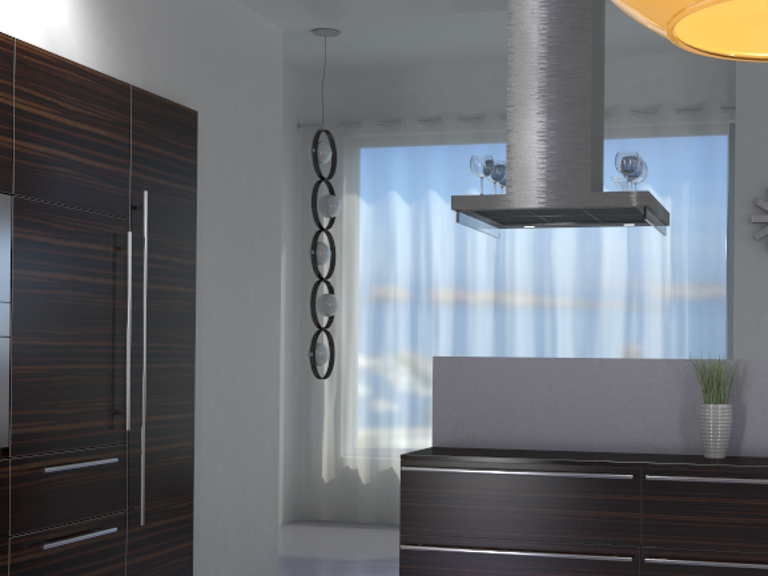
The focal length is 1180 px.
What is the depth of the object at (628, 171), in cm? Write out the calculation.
Opposite edges: (630, 152), (630, 191)
Real span: about 18.9 cm
Apparent span = 191 - 152 = 39 px
Depth = focal length * real span / apparent span = 1180 * 18.9 / 39 = 571.8 cm
